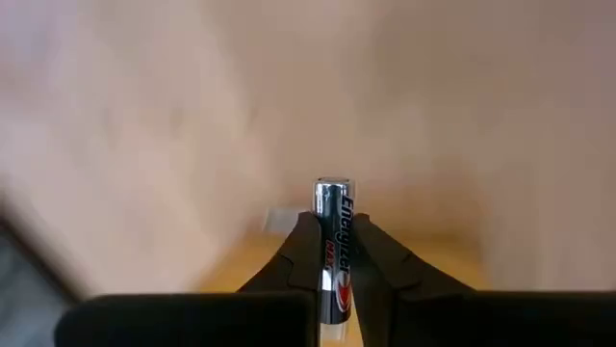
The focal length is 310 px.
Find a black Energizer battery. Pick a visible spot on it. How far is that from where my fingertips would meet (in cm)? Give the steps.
Where the fingertips would meet: at (339, 231), depth ≈ 11.0 cm
Black Energizer battery: at (333, 204), depth ≈ 9.5 cm
Ahead = object depth - fingertip depth = 9.5 - 11.0 = -1.5 cm
Right of the fingertips ≈ -0.3 cm
Down from the fingertips ≈ -1.0 cm
Distance = sqrt(ahead^2 + right^2 + down^2) = sqrt((-1.5)^2 + (-0.3)^2 + (-1.0)^2) = 1.8 cm
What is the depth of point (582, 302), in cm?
3.5
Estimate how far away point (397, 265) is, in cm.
6.9
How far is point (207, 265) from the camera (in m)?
0.27
